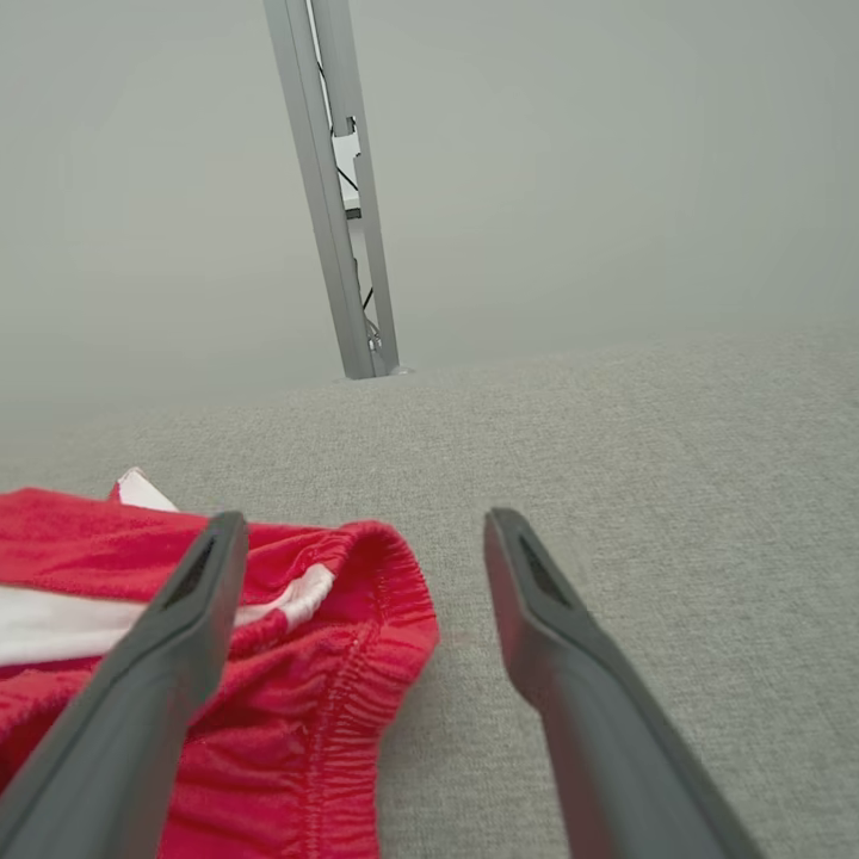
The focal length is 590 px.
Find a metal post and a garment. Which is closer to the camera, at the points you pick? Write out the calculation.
Metal post: pixel (333, 190), depth ≈ 60.0 cm
Garment: pixel (12, 619), depth ≈ 15.4 cm
Depths: 15.4 < 60.0
Answer: garment
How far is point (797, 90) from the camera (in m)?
0.520
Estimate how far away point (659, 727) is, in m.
0.066
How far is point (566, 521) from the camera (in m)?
0.235
